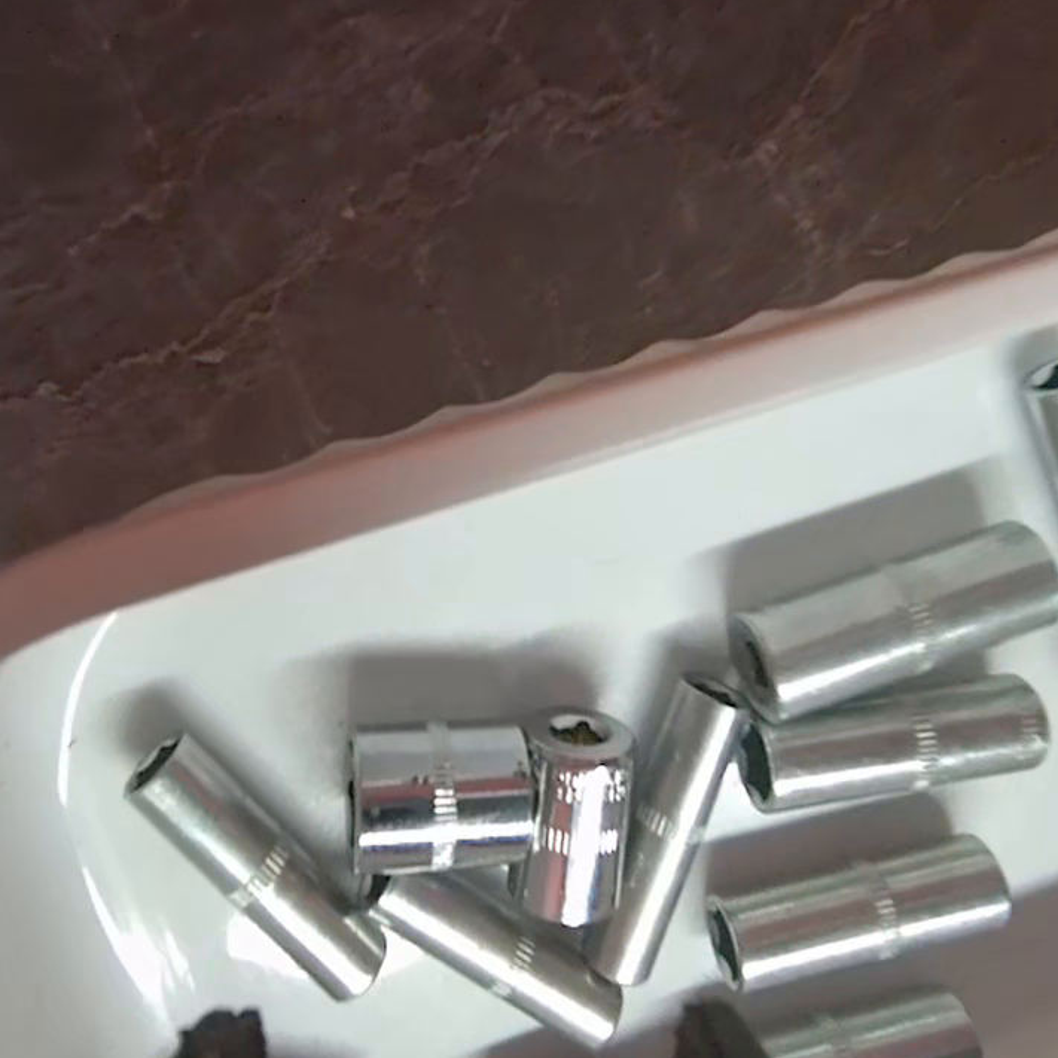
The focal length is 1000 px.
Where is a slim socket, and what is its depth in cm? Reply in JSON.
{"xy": [183, 783], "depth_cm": 14.2}
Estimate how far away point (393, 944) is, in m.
0.163
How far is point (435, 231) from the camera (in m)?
0.142
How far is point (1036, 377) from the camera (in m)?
0.160
